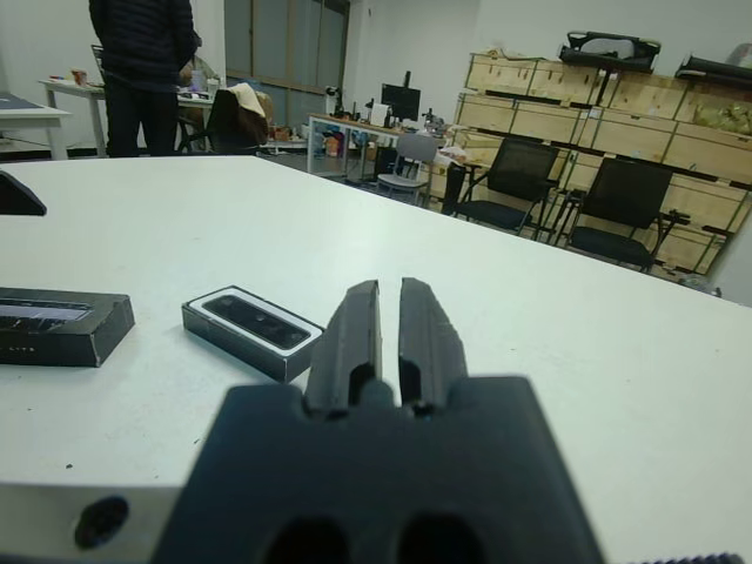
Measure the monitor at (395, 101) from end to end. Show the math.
Real span ≈ 45.0 cm
Opposite edges: (380, 100), (419, 104)
Apparent span = sqrt((419 - 380)^2 + (104 - 100)^2) = 39 px
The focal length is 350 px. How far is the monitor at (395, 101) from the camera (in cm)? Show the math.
Distance = focal length * real span / apparent span = 350 * 45.0 / 39 = 403.8 cm
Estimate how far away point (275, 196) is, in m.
0.644
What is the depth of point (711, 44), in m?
2.034
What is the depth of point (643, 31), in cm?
223.9
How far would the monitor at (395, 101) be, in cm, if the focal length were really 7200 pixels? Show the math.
Distance = focal length * real span / apparent span = 7200 * 45.0 / 39 = 8307.7 cm
